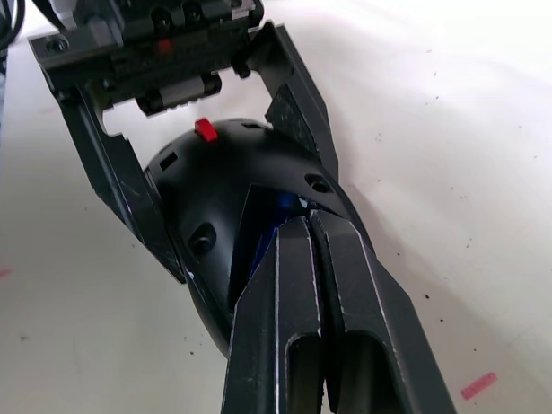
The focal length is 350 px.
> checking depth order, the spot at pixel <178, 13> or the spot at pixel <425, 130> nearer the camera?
the spot at pixel <178, 13>
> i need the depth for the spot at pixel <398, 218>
0.13 m
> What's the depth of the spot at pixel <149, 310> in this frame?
0.12 m
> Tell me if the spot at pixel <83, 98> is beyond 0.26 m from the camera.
no
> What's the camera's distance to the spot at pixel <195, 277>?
0.10 m
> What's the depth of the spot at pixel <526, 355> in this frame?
0.10 m
